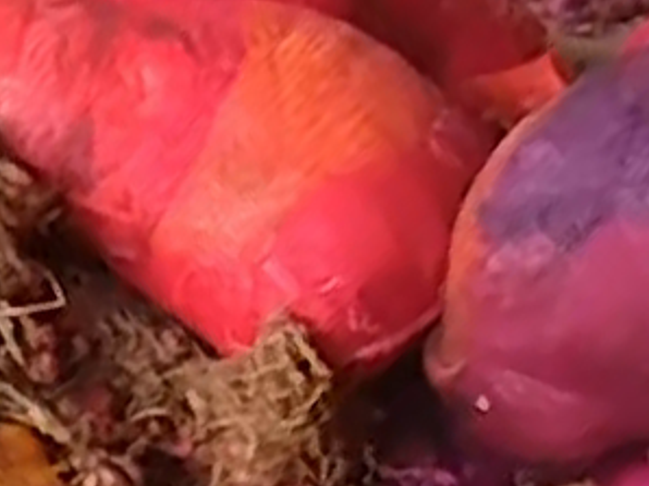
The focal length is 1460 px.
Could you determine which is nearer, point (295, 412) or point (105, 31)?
point (295, 412)

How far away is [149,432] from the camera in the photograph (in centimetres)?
134.2

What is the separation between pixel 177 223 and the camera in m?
1.389

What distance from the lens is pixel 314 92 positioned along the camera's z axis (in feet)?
4.437

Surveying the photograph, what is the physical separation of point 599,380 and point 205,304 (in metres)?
0.359

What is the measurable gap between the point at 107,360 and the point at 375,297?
0.271m

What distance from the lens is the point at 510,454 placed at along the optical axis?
134.8cm

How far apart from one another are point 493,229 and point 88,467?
40.4 cm

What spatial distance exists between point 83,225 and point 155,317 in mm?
114

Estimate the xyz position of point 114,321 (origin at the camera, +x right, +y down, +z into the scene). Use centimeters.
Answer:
(-20.0, 7.4, 138.7)

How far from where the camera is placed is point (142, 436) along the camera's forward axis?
4.385 feet

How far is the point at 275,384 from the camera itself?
124.7 cm

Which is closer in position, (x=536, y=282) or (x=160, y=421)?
(x=536, y=282)

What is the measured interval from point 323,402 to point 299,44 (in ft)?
1.140

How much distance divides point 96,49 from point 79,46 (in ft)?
0.055

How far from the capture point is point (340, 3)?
5.443ft

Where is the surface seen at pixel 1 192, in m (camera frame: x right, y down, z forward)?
(-0.292, -0.046, 1.308)

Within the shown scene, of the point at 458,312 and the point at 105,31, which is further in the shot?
the point at 105,31

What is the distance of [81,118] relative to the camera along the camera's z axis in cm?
140.9

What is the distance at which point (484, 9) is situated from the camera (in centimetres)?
187.4

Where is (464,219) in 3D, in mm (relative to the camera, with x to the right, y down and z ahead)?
(121, -20, 1293)
